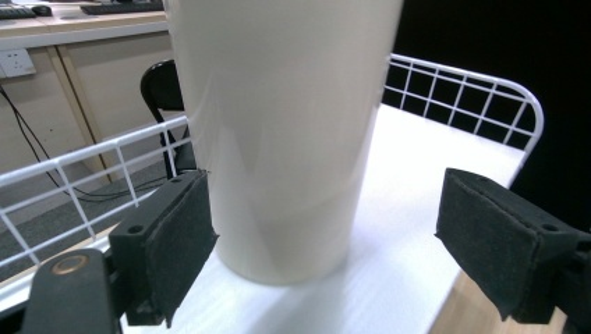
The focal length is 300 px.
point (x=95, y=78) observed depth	1288 mm
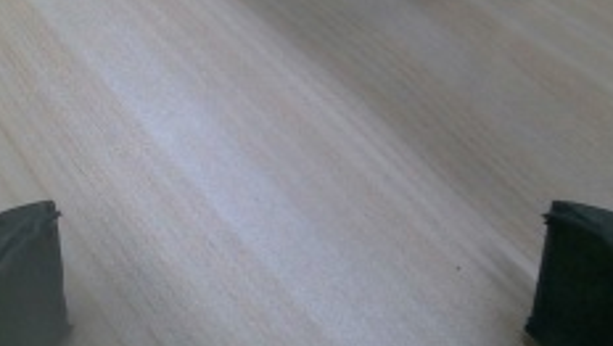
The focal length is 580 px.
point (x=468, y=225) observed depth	147 mm
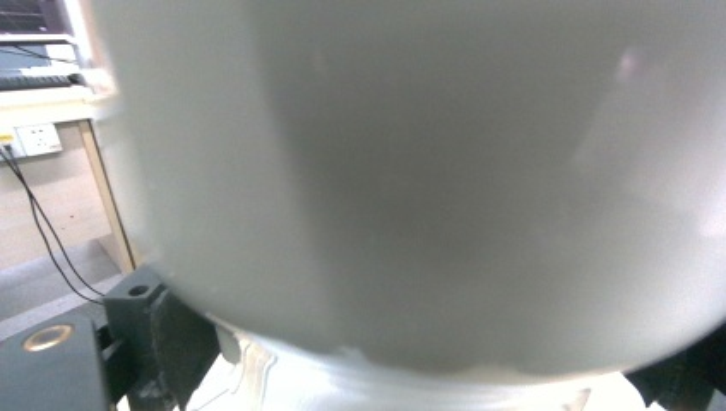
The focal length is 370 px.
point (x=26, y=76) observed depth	1196 mm
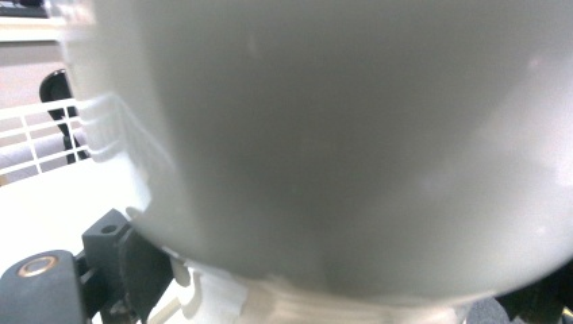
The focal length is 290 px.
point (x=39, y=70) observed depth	1298 mm
